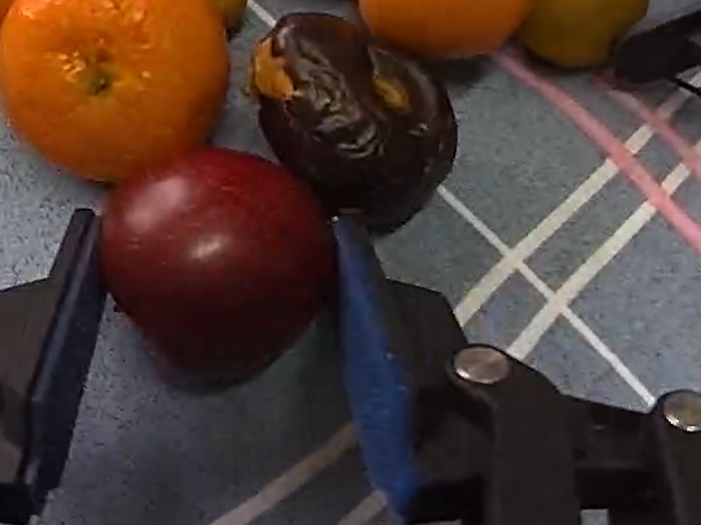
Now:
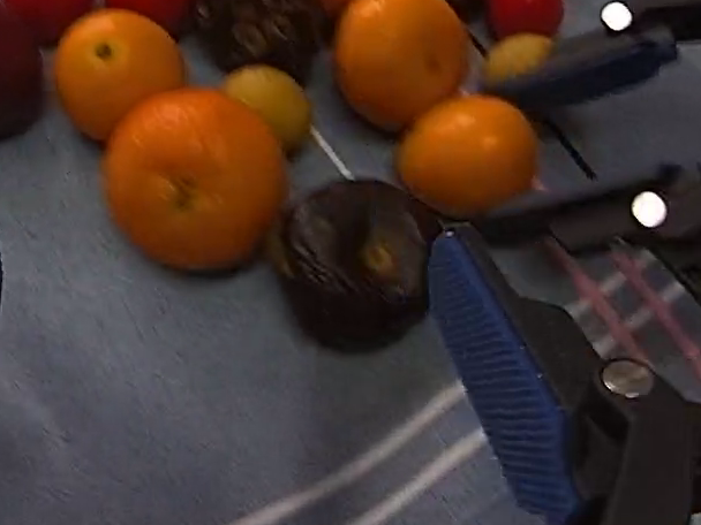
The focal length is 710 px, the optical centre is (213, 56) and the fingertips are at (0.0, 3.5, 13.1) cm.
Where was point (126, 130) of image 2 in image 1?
[16, 9]
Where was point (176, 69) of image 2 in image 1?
out of view
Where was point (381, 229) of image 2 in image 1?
[381, 66]
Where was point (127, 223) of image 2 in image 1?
[29, 128]
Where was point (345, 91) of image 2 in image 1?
out of view
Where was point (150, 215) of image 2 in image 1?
[56, 108]
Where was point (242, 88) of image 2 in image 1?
out of view
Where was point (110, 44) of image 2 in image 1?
out of view
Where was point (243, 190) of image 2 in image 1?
[176, 63]
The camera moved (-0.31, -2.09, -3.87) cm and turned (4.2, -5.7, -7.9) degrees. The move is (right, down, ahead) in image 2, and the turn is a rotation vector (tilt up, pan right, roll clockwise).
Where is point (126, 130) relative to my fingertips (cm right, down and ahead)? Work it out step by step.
Same point in image 1: (16, 9)
Lens distortion: small
Without the rotation = (16, 9) rotated by (-4.2, 5.7, 7.9) degrees = (95, 40)
Disparity in y = 40 - 130 = -90 px
Pixels from centre = 40 - 56 = -16 px
Depth = (focal length * move down - pixels from centre * move ahead) / disparity = (710 * (-2.09) - (-16) * (-3.87)) / (-90) = (-1483.9 - 61.92) / (-90) = -1545.82 / (-90) = 17.2 cm
Right of the camera = (x - centre x) * depth / focal length = (126 - 213) * 17.2 / 710 = -2.1 cm
Down from the camera = (y - centre y) * depth / focal length = (130 - 56) * 17.2 / 710 = 1.8 cm
From the fingertips = (right, down, depth) - fingertips = (-2.1, 1.8, 17.2) - (0.0, 3.5, 13.1) = (-2.1, -1.7, 4.1) cm
Between the fingers? no
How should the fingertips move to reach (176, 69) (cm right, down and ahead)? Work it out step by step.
Same point in image 1: out of view, so can't triangulate
Depth ~ 19.3 cm
Right of the camera = (x - centre x) * depth / focal length = (176 - 213) * 19.3 / 710 = -1.0 cm
Down from the camera = (y - centre y) * depth / focal length = (69 - 56) * 19.3 / 710 = 0.4 cm
From the fingertips = (right, down, depth) - fingertips = (-1.0, 0.4, 19.3) - (0.0, 3.5, 13.1) = (-1.0, -3.1, 6.2) cm
Between the fingers? no
